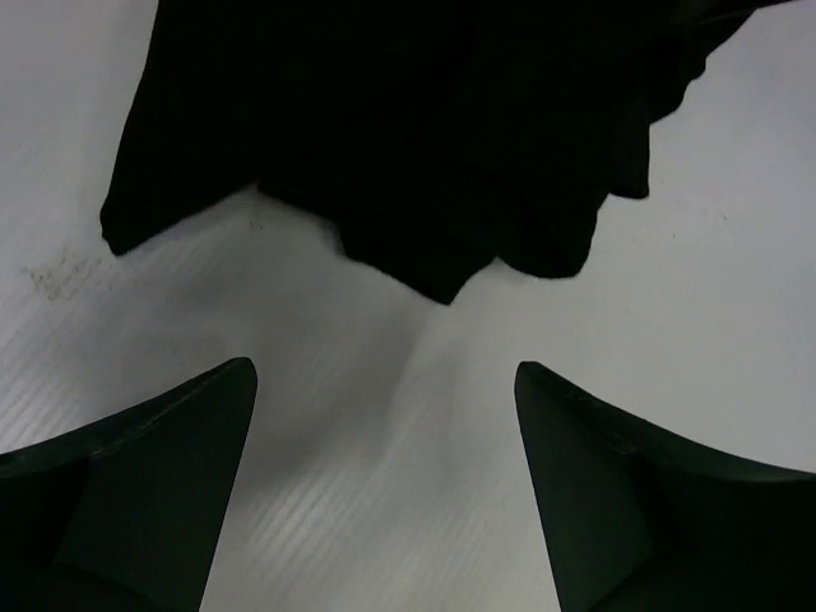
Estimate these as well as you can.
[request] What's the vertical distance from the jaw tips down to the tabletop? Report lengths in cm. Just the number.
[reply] 3.1
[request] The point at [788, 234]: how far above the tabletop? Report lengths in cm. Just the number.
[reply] 0.0
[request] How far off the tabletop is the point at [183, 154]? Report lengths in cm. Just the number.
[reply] 2.1
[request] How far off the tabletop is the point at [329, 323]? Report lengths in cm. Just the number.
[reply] 0.0
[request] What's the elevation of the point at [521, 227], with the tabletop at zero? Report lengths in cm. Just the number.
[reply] 1.7
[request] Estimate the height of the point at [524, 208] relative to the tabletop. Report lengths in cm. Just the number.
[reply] 1.9
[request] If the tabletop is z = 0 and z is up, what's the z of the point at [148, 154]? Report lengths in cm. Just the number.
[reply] 1.8
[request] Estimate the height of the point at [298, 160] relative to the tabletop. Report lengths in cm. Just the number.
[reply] 2.0
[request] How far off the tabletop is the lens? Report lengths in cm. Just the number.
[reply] 16.9
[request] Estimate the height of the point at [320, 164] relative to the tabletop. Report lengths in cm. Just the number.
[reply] 2.1
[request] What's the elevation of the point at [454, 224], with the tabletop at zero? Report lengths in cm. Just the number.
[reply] 1.9
